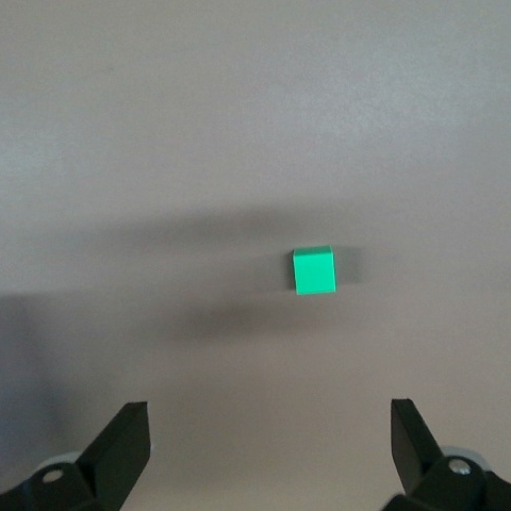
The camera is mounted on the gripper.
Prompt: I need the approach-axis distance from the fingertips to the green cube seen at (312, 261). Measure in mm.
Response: 214 mm

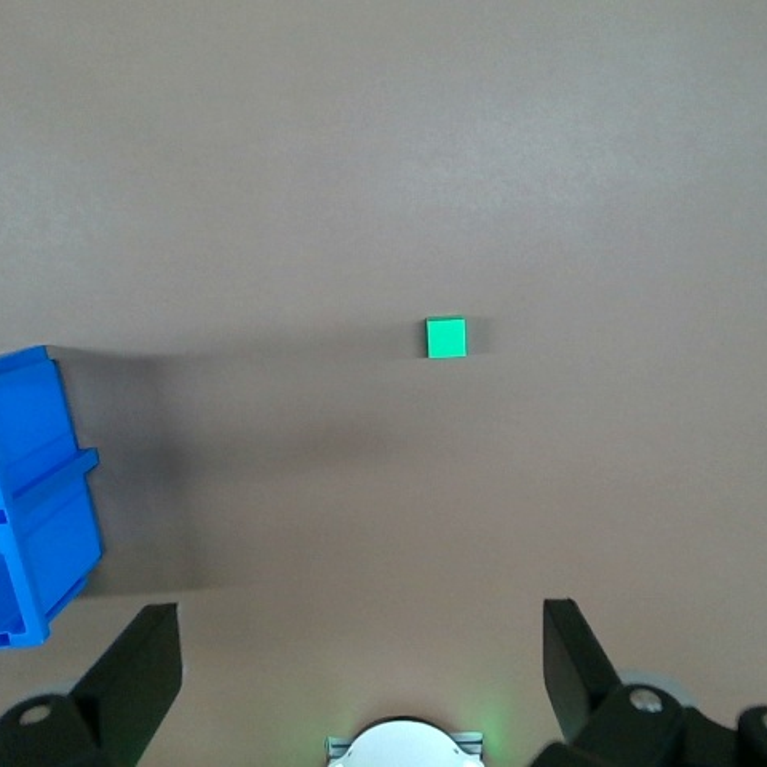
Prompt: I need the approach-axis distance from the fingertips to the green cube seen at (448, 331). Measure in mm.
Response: 433 mm

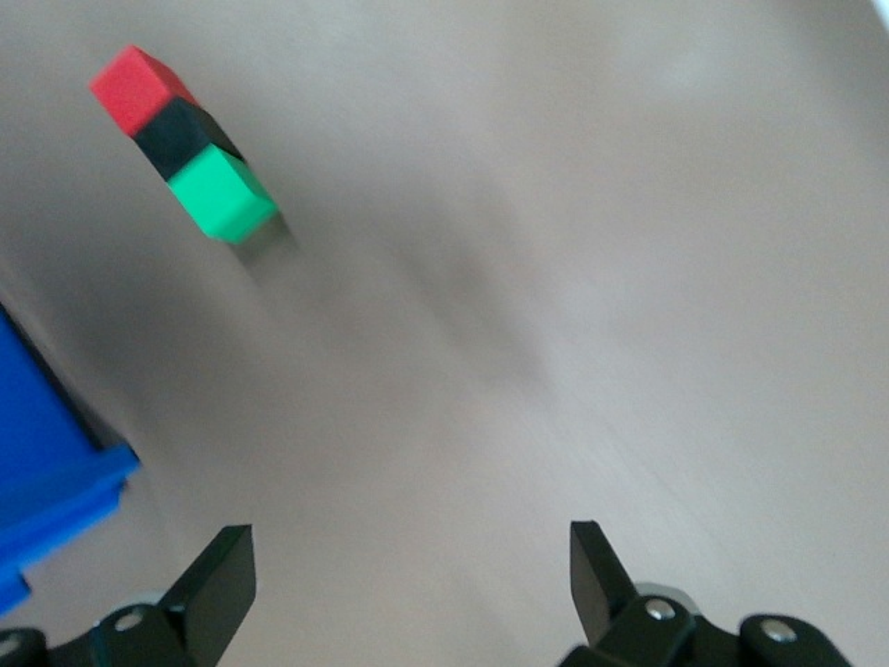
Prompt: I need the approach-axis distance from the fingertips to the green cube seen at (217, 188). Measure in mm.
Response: 141 mm

